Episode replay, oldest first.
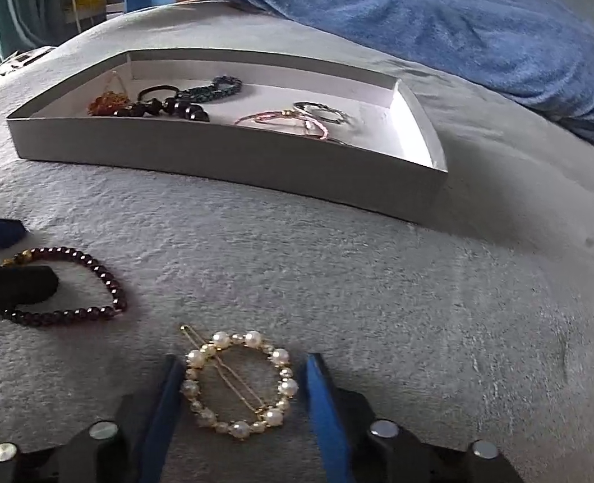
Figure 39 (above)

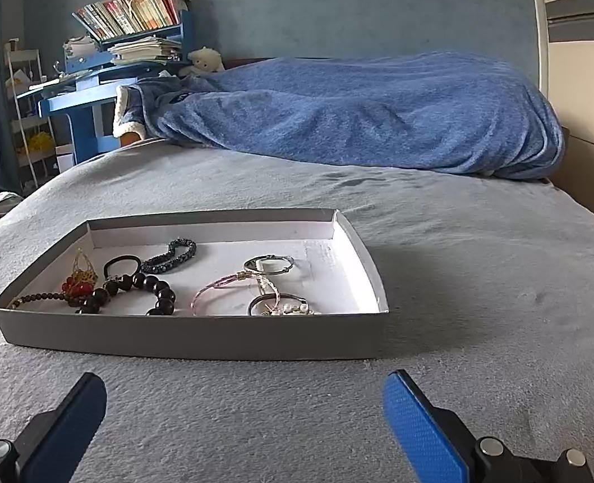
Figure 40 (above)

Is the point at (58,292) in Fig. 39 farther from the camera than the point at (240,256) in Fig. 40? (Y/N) N
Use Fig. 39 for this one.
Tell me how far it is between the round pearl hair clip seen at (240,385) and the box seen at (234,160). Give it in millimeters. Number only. 120
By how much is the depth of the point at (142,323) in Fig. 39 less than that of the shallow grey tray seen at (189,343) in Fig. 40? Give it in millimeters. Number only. 80
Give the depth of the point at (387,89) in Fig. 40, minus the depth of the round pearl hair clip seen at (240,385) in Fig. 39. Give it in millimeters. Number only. 872
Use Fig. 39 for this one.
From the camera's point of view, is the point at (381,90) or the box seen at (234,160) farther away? point at (381,90)
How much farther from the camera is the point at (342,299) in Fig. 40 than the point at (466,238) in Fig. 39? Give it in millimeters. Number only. 83
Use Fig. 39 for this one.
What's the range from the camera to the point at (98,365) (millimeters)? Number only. 102
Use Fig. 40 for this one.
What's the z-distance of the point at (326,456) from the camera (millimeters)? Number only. 148
